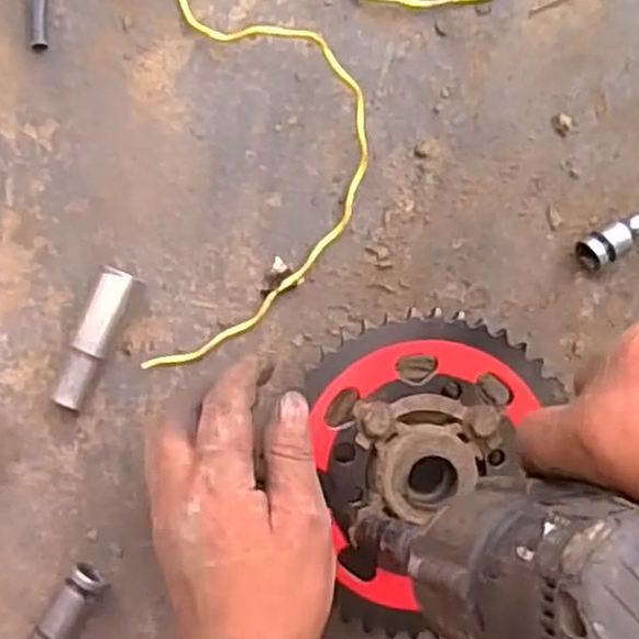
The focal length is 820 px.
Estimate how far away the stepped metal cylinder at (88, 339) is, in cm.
44.0
